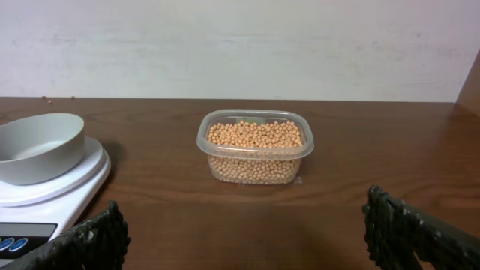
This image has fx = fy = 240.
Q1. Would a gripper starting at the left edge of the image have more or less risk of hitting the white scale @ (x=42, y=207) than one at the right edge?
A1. more

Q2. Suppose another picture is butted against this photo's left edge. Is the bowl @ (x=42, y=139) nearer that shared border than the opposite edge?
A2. yes

